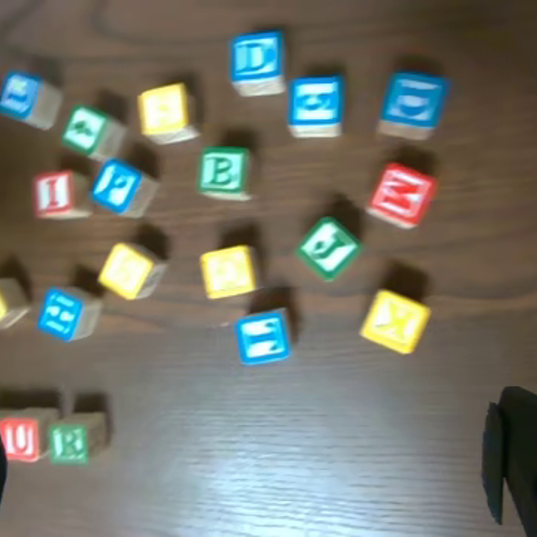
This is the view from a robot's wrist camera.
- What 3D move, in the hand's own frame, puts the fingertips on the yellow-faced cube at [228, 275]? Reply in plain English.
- It's 0.2 inches to the left, 2.6 inches down and 8.5 inches forward in the gripper's frame.
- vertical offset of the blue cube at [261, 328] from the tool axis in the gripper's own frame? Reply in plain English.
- For the arm to point straight at the blue cube at [261, 328], its up/down shift in the gripper's frame is 3.7 inches down.
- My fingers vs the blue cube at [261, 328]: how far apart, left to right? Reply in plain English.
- 0.7 inches to the right, more or less.
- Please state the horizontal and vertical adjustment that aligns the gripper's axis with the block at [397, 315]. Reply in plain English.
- To center the block at [397, 315] on the tool axis, the gripper moves 3.8 inches to the right and 3.0 inches down.
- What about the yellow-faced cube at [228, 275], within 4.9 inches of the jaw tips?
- No
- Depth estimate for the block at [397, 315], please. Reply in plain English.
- Depth: 11.4 inches.
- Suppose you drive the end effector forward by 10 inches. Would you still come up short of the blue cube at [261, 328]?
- No
